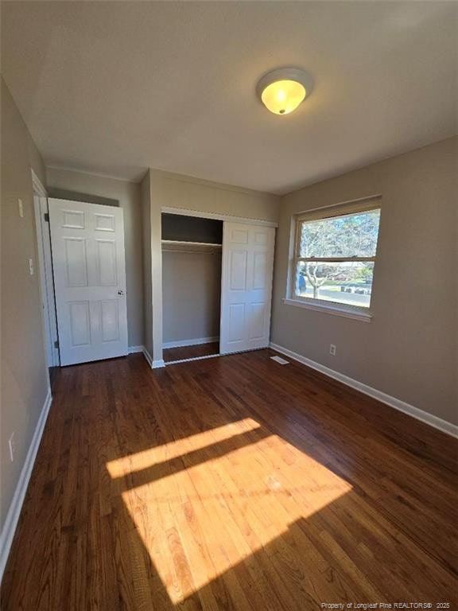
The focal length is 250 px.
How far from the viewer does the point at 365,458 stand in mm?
1840

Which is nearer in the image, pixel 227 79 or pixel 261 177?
pixel 227 79

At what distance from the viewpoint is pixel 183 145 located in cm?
235

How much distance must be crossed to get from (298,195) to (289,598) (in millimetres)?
3782

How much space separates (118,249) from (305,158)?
249 cm

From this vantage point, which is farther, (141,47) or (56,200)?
(56,200)

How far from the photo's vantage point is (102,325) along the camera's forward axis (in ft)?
11.3

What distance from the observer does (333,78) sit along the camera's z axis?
57.4 inches

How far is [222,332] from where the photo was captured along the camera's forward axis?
12.5ft

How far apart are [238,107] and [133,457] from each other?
255cm

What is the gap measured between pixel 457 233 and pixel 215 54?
7.14 ft

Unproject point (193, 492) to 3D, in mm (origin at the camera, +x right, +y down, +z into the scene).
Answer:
(-215, 1133, 1539)

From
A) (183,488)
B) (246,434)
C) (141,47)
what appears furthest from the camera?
(246,434)

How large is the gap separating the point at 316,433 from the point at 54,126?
3321mm

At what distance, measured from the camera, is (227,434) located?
2070 millimetres

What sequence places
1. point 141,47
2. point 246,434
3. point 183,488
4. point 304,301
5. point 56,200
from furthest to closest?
point 304,301
point 56,200
point 246,434
point 183,488
point 141,47

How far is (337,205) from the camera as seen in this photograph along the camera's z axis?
304 cm

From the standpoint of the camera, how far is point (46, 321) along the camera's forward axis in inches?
119

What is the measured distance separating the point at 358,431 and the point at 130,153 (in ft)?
11.0

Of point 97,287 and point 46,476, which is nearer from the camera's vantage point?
point 46,476

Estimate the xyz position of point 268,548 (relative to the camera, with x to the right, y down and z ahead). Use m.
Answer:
(0.19, 1.19, 1.24)

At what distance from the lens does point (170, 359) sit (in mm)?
3635

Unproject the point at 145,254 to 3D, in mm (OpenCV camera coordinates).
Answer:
(-1129, -697, 3439)
